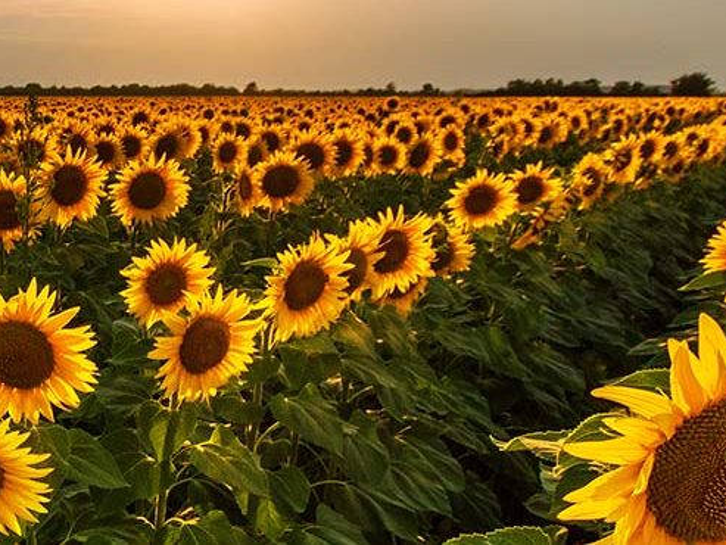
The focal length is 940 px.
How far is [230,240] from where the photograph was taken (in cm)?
797

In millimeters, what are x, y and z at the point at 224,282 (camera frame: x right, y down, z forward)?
(-949, 66, 6384)

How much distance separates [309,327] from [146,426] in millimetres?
1049

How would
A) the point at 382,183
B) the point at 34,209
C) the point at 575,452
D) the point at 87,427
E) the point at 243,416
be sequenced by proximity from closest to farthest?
the point at 575,452 < the point at 243,416 < the point at 87,427 < the point at 34,209 < the point at 382,183

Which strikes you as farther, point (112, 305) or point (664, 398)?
point (112, 305)

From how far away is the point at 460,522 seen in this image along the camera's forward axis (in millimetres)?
5187

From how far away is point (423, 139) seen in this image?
1159 cm

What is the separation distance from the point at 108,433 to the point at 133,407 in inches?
17.2

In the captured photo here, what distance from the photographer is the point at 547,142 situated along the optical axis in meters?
16.6

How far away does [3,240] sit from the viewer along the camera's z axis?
21.2 feet

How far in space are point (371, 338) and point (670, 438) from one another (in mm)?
2835

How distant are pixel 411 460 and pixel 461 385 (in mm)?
1340

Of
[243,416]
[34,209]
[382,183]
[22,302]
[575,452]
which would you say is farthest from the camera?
[382,183]

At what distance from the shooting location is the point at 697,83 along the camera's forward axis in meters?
71.5

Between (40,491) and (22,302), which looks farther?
(22,302)

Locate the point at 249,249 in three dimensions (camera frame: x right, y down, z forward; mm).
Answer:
(-967, -194, 7951)

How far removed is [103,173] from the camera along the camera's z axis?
717 centimetres

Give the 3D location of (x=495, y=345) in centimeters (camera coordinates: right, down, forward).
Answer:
(86, 47, 613)

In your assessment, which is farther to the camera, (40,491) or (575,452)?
(40,491)

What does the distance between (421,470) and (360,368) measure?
0.69 m

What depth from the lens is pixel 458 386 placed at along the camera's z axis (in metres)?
5.99

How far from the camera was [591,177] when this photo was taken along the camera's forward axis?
9447 millimetres

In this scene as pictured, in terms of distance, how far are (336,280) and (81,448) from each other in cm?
156
